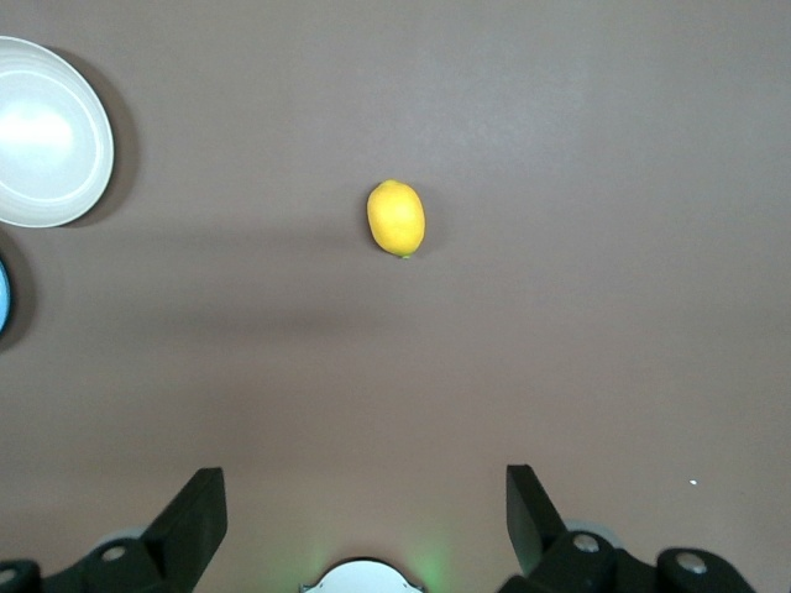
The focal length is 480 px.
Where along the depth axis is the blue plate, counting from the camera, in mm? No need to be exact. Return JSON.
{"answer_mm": 576}
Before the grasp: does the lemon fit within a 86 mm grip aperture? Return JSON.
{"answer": true}
